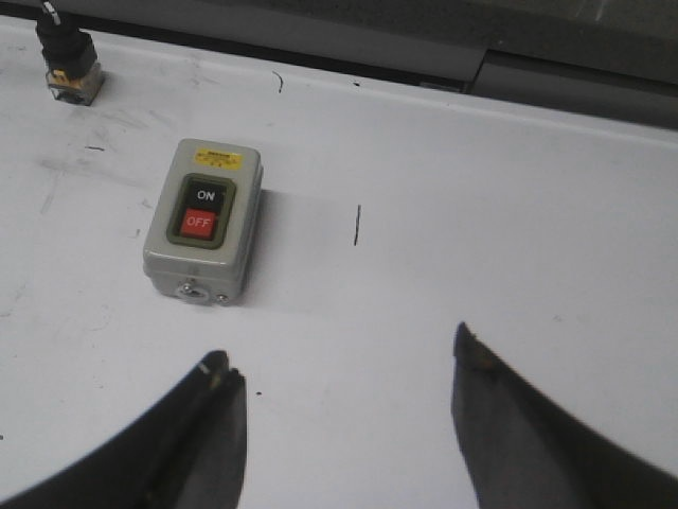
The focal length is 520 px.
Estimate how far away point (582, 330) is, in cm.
37.0
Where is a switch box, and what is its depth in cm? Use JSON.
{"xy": [196, 248], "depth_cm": 30.7}
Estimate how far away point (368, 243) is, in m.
0.386
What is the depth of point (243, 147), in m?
0.353
